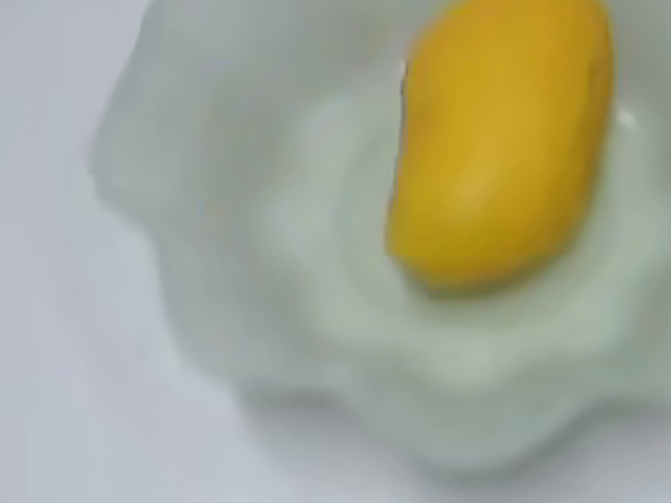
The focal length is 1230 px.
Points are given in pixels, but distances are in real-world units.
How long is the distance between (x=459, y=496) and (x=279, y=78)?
14.9cm

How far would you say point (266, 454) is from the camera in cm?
36.9

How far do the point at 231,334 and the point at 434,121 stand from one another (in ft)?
0.283

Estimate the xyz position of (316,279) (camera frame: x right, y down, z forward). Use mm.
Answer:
(-6, 9, 394)

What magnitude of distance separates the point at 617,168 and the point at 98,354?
0.175 meters

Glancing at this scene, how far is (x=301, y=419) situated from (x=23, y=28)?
18.6cm

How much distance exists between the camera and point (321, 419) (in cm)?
37.2

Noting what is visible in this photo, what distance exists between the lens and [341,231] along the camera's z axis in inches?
15.89

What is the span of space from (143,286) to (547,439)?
0.476 ft

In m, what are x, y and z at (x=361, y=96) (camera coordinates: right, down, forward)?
(0.009, -0.052, 0.424)

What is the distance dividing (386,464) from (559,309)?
0.073 m

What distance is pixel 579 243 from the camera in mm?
389

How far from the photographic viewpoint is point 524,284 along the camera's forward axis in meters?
0.384

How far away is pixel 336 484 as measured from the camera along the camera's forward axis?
36.1 centimetres

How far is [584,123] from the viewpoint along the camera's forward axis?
0.366 meters

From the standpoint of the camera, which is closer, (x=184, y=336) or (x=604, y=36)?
(x=184, y=336)

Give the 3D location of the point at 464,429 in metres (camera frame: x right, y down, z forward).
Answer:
(0.036, 0.050, 0.343)

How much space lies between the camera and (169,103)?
38.1cm

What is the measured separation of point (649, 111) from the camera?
401mm
